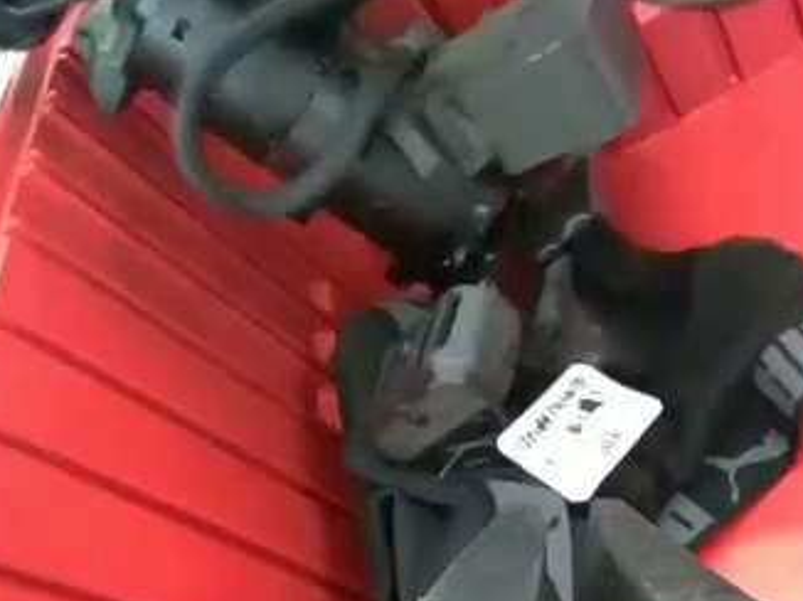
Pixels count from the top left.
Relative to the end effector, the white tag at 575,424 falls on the right.
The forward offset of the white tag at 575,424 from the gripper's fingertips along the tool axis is 13.6 centimetres.
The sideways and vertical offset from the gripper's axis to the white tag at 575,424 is 1.6 centimetres right and 3.9 centimetres down.
